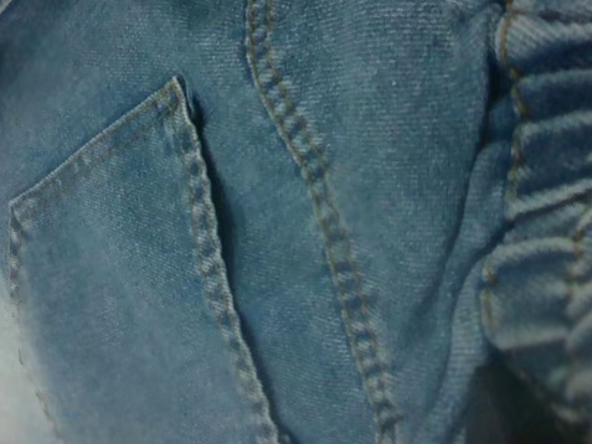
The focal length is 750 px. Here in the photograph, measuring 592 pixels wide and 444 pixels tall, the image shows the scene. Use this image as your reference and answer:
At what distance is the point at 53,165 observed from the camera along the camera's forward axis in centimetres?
25.0

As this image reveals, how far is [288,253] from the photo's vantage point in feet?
0.61

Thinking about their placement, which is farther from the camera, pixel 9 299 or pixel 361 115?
pixel 9 299

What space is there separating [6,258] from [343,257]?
0.16 meters

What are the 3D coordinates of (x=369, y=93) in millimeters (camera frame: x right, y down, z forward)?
(15, -27, 158)

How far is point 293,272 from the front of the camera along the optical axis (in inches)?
7.31

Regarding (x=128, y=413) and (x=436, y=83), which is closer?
(x=436, y=83)

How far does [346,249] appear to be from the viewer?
172 millimetres

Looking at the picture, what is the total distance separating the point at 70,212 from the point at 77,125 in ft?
0.10

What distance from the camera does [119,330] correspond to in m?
0.24

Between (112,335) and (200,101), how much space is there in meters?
0.09

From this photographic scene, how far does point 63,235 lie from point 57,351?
1.80 inches

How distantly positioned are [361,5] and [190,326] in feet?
0.34

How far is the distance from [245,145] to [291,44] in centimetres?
2.9

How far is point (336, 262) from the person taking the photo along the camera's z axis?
17.5cm

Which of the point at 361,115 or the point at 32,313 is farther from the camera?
the point at 32,313

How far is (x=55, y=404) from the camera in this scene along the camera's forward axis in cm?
27.6

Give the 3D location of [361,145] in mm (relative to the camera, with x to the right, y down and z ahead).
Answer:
(14, -16, 161)

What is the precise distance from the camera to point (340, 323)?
178 mm

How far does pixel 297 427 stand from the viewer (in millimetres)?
192

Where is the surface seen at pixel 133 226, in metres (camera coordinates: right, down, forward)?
(-0.049, 0.001, 0.225)
